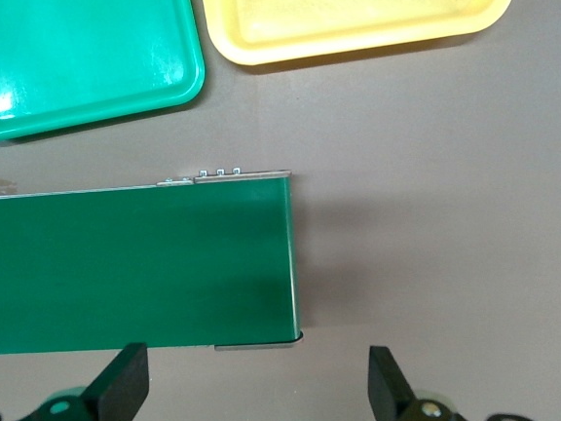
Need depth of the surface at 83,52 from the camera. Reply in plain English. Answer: The depth is 37.1 cm.
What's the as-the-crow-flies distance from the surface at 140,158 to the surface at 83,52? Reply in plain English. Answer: Straight line: 11.4 cm.
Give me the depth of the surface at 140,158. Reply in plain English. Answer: Its depth is about 38.9 cm.
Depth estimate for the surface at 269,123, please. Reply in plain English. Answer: Its depth is about 37.6 cm.
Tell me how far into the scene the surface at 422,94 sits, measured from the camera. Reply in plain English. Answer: Close to 36.3 cm.
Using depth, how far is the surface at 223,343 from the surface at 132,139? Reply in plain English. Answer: Around 22.1 cm.
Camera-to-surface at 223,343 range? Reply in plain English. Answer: Somewhere near 34.5 cm.
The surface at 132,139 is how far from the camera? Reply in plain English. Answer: 38.6 cm or so.
